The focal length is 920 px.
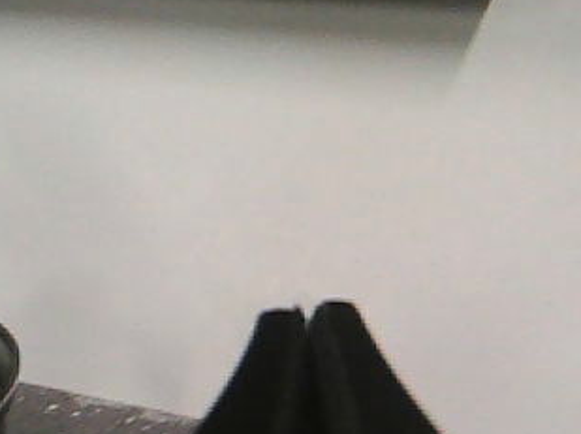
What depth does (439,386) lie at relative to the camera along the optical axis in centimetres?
56.4

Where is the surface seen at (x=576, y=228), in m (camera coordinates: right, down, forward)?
(0.155, 0.006, 0.503)

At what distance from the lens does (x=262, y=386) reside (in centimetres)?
9.1

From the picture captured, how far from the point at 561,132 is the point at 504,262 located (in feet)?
0.267

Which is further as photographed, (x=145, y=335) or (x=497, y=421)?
(x=145, y=335)

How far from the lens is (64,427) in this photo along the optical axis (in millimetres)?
624

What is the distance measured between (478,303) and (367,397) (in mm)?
461

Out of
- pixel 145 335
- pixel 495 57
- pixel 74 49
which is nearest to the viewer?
pixel 495 57

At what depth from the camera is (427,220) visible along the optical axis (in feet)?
1.751

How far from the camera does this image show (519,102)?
1.617 feet

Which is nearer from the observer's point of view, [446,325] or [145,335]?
[446,325]

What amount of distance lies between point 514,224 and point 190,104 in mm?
206

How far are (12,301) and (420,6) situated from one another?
0.357m

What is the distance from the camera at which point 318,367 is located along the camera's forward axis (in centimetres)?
9.5

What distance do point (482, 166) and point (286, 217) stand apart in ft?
0.409

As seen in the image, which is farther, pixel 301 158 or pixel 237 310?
pixel 237 310

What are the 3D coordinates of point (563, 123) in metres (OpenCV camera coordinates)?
(0.145, -0.050, 0.488)

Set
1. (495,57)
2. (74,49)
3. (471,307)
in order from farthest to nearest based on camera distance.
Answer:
(74,49)
(471,307)
(495,57)

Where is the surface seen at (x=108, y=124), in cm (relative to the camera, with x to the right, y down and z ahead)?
(-11.7, -5.9, 59.2)

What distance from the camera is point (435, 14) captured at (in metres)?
0.495

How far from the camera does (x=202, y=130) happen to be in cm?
56.9

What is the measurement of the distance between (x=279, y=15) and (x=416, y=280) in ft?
0.572

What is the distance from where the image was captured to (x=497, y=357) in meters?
0.544
